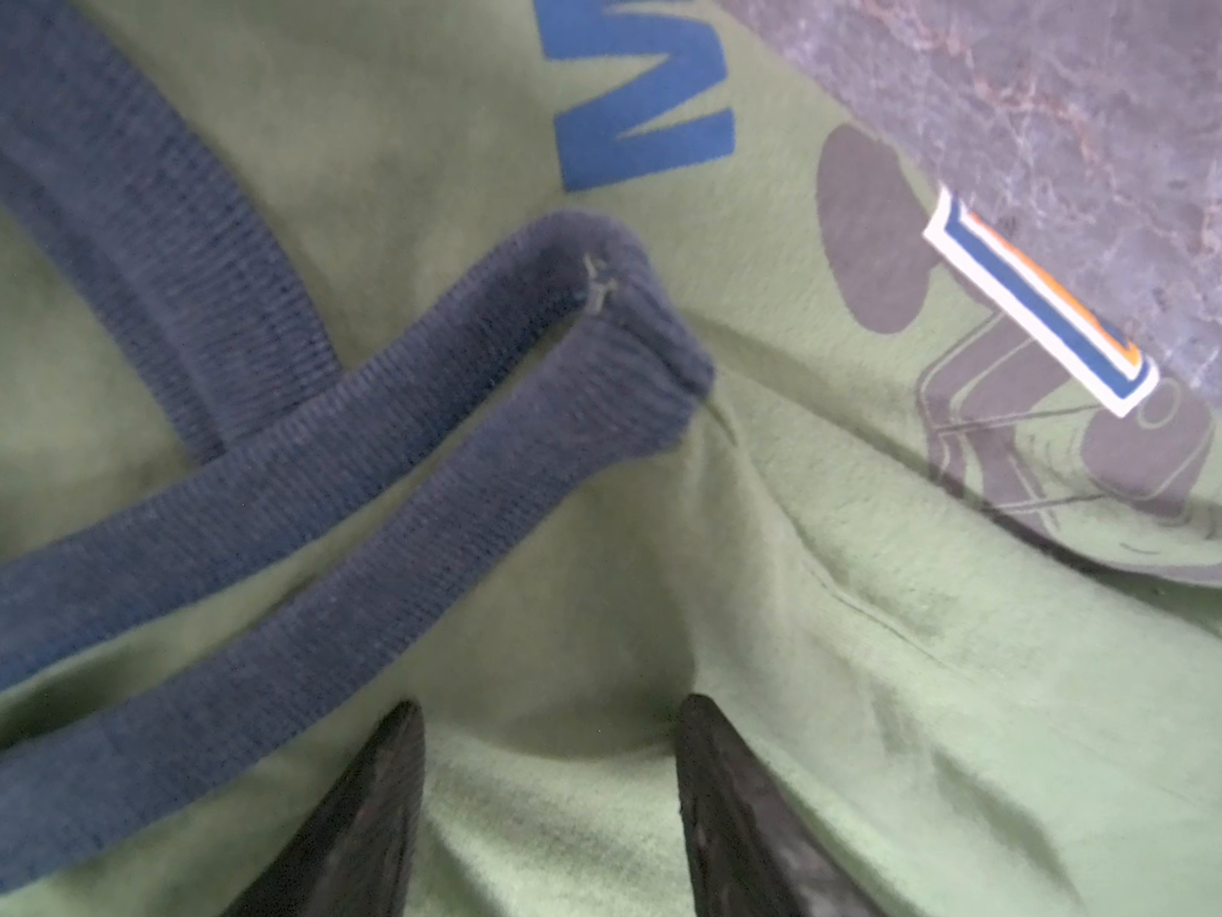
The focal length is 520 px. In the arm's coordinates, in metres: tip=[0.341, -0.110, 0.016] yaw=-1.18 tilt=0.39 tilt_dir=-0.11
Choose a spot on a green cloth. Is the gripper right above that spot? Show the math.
Green cloth: pixel (1017, 717)
Spot straight below the gripper: (544, 745)
Offset right in the image ≈ 0.098 m
Offset up in the image ≈ -0.003 m
Image right, in the arm's axes = (cos(yaw), sin(yaw)) = (cos(-1.18), sin(-1.18)) = (0.381, -0.925)
Image up, in the arm's axes = (-sin(yaw), cos(yaw)) = (0.925, 0.381)
Move = offset right × image right + offset up × image up = 0.098 × (0.381, -0.925) + (-0.003) × (0.925, 0.381) = (0.035, -0.092) m
Target = tip + move = (0.341, -0.110) + (0.035, -0.092) = (0.376, -0.202) m
Distance to move = √(0.035² + (-0.092)²) = 0.098 m
Lined up (within 0.02 m)? 0.098 ≥ 0.02, so no
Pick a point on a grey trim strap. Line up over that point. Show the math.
Grey trim strap: pixel (18, 85)
Spot straight below the gripper: (544, 745)
Offset right in the image ≈ -0.071 m
Offset up in the image ≈ 0.098 m
Image right, in the arm's axes = (cos(yaw), sin(yaw)) = (cos(-1.18), sin(-1.18)) = (0.381, -0.925)
Image up, in the arm's axes = (-sin(yaw), cos(yaw)) = (0.925, 0.381)
Move = offset right × image right + offset up × image up = -0.071 × (0.381, -0.925) + 0.098 × (0.925, 0.381) = (0.064, 0.103) m
Target = tip + move = (0.341, -0.110) + (0.064, 0.103) = (0.405, -0.007) m
Distance to move = √(0.064² + 0.103²) = 0.121 m
Lined up before moving (within 0.02 m)? 0.121 ≥ 0.02, so no
